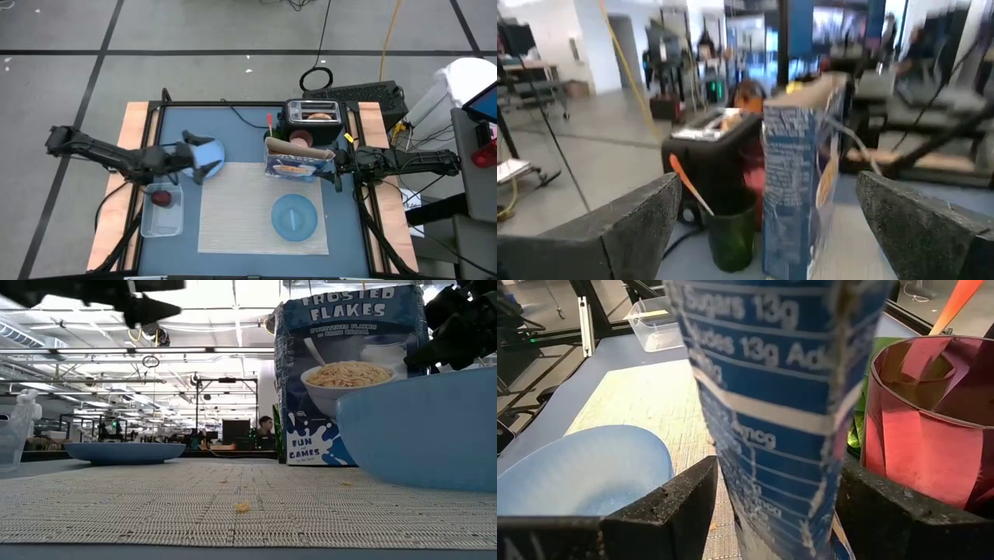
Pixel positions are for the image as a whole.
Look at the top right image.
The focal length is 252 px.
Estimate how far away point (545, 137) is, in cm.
358.6
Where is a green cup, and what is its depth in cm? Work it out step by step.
Pixel: (729, 232)
Opposite edges: (708, 228), (755, 230)
Apparent size = √((755 - 708)² + (230 - 228)²) = 47 px
Real size ≈ 7.0 cm
Distance = focal length × real size / apparent size = 252 × 7.0 / 47 = 37.5 cm
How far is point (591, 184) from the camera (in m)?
2.314
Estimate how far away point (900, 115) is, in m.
0.859
